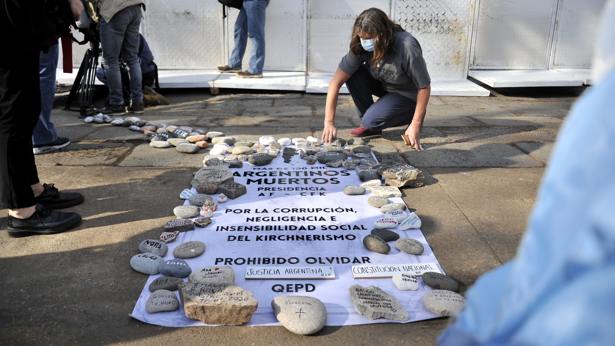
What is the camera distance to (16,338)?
4.40ft

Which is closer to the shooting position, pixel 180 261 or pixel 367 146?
pixel 180 261

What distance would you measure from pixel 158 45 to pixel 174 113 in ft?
7.13

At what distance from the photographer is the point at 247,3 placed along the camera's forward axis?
5.28 metres

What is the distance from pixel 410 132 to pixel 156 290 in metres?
2.10

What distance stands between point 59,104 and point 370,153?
3.76m

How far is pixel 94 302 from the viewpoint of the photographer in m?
1.52

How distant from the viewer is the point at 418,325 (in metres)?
1.41

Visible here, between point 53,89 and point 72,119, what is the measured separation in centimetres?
137

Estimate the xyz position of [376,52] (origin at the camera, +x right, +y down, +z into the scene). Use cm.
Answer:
(46, -80, 286)

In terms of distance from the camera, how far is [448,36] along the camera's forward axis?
622cm

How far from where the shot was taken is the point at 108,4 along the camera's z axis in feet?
12.1

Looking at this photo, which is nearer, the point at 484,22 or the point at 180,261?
the point at 180,261

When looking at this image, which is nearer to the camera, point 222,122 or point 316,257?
point 316,257

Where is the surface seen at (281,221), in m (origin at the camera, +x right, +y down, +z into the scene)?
(-0.13, 0.24, 2.10)

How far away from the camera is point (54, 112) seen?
177 inches

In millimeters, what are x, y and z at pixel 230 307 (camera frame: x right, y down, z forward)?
(-246, 431, 1379)

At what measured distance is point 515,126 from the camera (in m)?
4.08

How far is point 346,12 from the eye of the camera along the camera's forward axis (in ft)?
20.1

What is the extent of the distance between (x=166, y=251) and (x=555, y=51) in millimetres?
6610

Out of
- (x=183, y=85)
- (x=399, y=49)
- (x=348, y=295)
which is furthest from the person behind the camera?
(x=183, y=85)

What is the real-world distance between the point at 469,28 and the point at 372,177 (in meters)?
4.53

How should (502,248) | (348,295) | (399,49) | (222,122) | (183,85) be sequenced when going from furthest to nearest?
1. (183,85)
2. (222,122)
3. (399,49)
4. (502,248)
5. (348,295)
